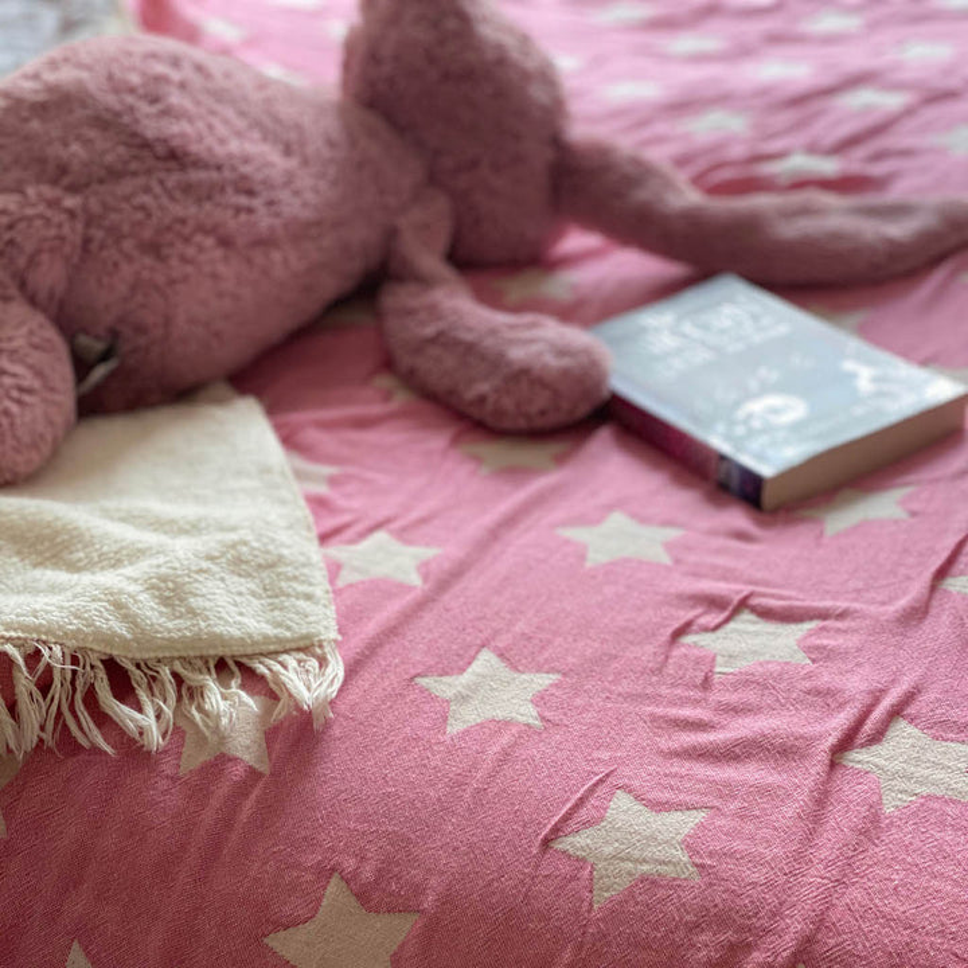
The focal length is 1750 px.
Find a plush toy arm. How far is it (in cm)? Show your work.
Pixel: (479, 338)
Endpoints: (390, 262), (578, 418)
Span in pixels = √((578 - 390)² + (418 - 262)²) = 244 px
True span ≈ 15.5 cm
Distance from the camera = focal length · true span / span in pixels = 1750 · 15.5 / 244 = 111.2 cm
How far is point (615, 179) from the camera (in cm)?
125.0
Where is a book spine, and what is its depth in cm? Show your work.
Pixel: (689, 451)
Endpoints: (609, 402), (761, 495)
Span in pixels = √((761 - 609)² + (495 - 402)²) = 178 px
True span ≈ 10.6 cm
Distance from the camera = focal length · true span / span in pixels = 1750 · 10.6 / 178 = 104.2 cm
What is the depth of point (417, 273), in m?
1.193
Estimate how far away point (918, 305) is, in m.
1.179
